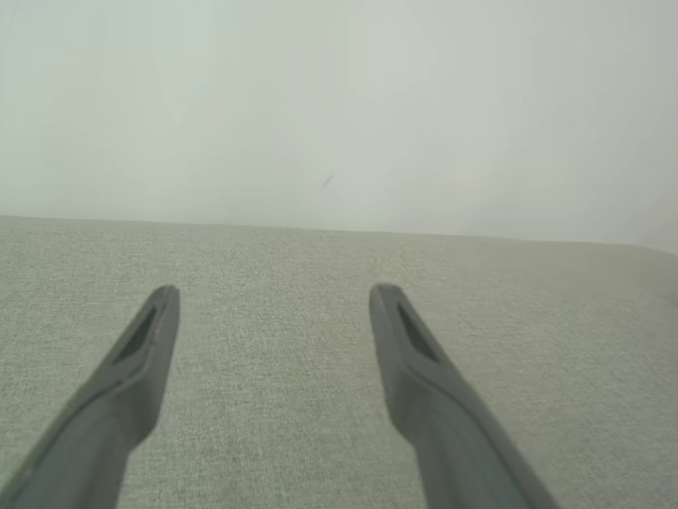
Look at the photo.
Is distance camera to point (321, 294) smaller than 20 cm? (yes/no) No.
If I'm looking through this camera, how far away is point (478, 433)? 7.1 cm.
Is point (576, 261) further back in the scene than point (602, 216)? (yes/no) No.
what is distance of point (646, 204) to the camera 83.4 cm.
